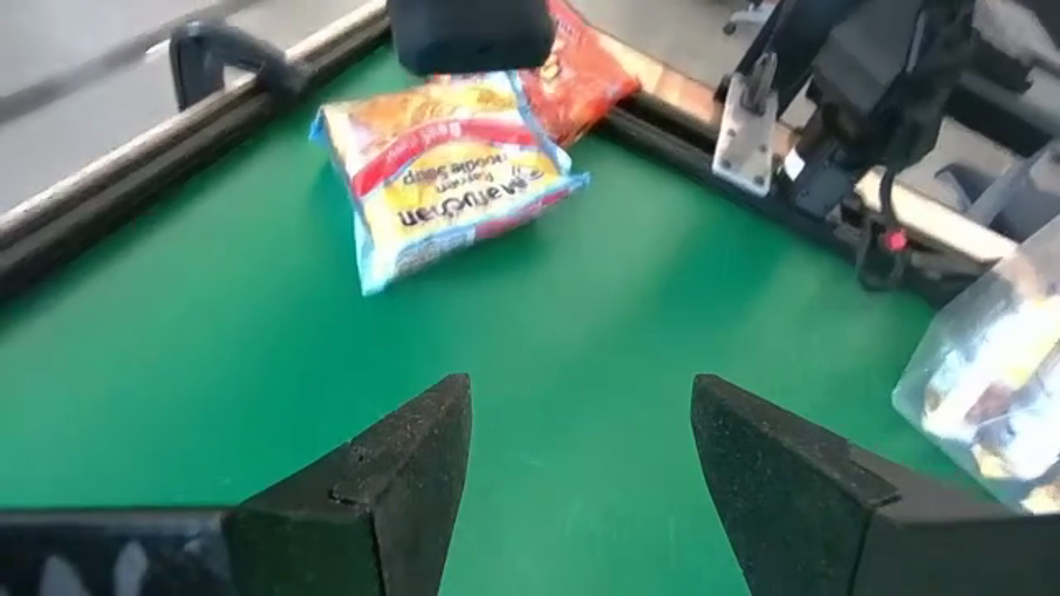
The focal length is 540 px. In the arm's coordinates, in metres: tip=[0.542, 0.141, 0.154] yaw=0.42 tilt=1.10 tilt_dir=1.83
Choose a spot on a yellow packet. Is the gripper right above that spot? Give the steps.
Yellow packet: at (443, 166)
Spot straight below the gripper: (456, 579)
Gap right in the picture: about -0.037 m
Gap up in the picture: about 0.205 m
Picture right, in the arm's axes = (cos(yaw), sin(yaw)) = (cos(0.42), sin(0.42)) = (0.913, 0.408)
Picture up, in the arm's axes = (-sin(yaw), cos(yaw)) = (-0.408, 0.913)
Move = gap right * picture right + gap up * picture up = -0.037 * (0.913, 0.408) + 0.205 * (-0.408, 0.913) = (-0.117, 0.172) m
New position = tip + move = (0.542, 0.141) + (-0.117, 0.172) = (0.425, 0.313) m
Length of the move = sqrt((-0.117)^2 + 0.172^2) = 0.208 m
Lined up (within 0.02 m)? 0.208 >= 0.02, so no
